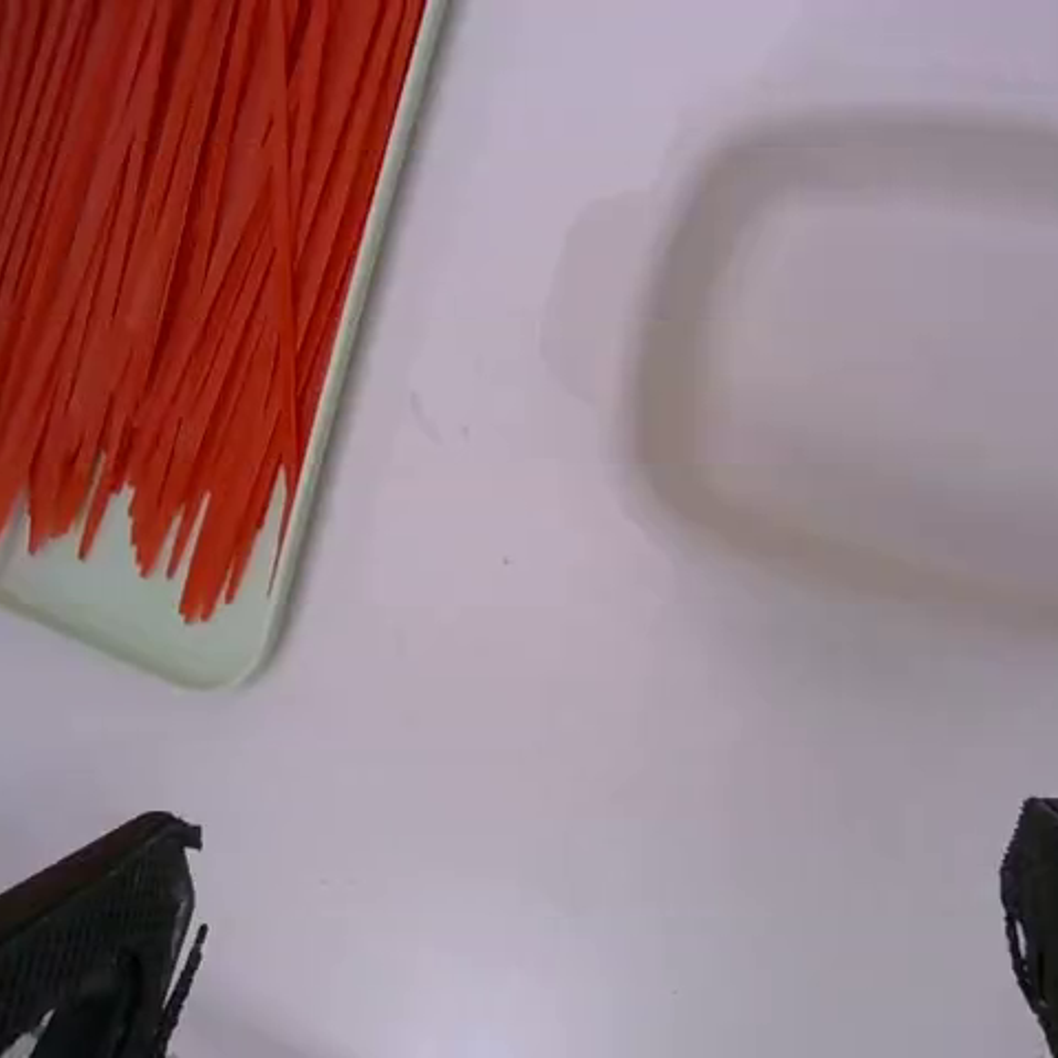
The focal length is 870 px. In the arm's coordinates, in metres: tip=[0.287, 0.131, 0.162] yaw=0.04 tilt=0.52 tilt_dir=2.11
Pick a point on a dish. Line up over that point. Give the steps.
Dish: pixel (948, 364)
Going straight down, the gripper lands at: (767, 641)
Error right in the image ≈ 0.058 m
Error up in the image ≈ 0.087 m
Image right, in the arm's axes = (cos(yaw), sin(yaw)) = (cos(0.04), sin(0.04)) = (0.999, 0.040)
Image up, in the arm's axes = (-sin(yaw), cos(yaw)) = (-0.040, 0.999)
Move = error right × image right + error up × image up = 0.058 × (0.999, 0.040) + 0.087 × (-0.040, 0.999) = (0.054, 0.089) m
Target = tip + move = (0.287, 0.131) + (0.054, 0.089) = (0.341, 0.220) m
Distance to move = √(0.054² + 0.089²) = 0.104 m
Already lined up (within 0.02 m)? 0.104 ≥ 0.02, so no
